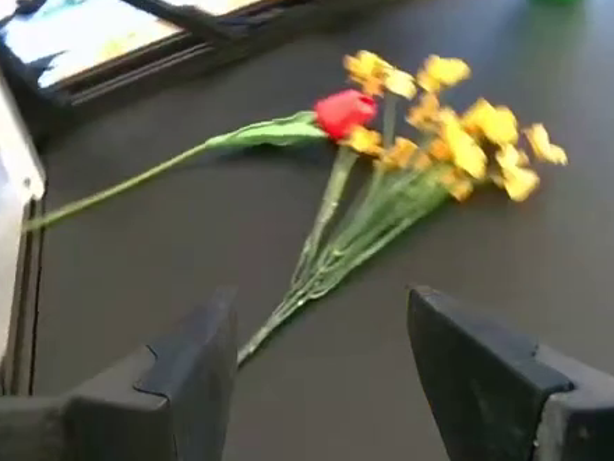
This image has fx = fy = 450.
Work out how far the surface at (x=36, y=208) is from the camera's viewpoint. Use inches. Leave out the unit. 16.2
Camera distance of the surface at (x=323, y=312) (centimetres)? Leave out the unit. 27.9
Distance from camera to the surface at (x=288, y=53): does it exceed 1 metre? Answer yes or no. no
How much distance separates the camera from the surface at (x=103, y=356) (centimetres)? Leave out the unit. 29.3
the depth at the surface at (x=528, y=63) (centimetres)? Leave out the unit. 38.7
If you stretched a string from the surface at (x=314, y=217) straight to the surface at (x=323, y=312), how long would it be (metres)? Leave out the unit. 0.078
